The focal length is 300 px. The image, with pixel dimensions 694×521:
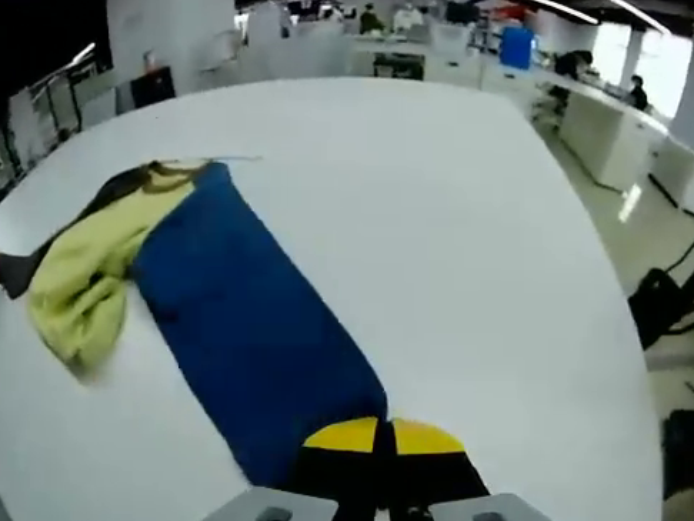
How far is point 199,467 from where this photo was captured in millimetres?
132

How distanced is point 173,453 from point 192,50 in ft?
10.742

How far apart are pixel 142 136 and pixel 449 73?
188.7 centimetres

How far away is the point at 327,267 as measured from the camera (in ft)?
0.801

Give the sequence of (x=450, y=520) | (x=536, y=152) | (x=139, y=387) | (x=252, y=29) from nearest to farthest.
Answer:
(x=450, y=520), (x=139, y=387), (x=536, y=152), (x=252, y=29)

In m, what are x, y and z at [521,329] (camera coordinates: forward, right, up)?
(0.189, 0.125, -0.049)

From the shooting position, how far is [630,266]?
124.7 cm

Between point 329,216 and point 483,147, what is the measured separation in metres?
0.276

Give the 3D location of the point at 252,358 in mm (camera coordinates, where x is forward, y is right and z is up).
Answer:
(179, -61, -61)

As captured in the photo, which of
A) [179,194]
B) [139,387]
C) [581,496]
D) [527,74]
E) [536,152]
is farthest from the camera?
[527,74]

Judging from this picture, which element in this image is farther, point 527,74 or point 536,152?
point 527,74

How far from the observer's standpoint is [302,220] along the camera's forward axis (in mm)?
293

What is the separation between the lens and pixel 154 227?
259 millimetres

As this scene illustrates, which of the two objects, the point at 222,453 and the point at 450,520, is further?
the point at 222,453

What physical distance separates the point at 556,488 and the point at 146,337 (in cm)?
29.9

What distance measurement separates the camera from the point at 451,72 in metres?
1.696

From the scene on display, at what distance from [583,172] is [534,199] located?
2601mm

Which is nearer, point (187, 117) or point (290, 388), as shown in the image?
point (290, 388)

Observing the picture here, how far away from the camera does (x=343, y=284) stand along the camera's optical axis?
0.752ft

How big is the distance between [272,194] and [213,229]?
88mm

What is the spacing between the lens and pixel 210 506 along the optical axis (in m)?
0.112

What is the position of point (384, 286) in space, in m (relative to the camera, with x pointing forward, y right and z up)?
(0.225, 0.028, -0.019)

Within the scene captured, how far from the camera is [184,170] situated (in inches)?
15.46
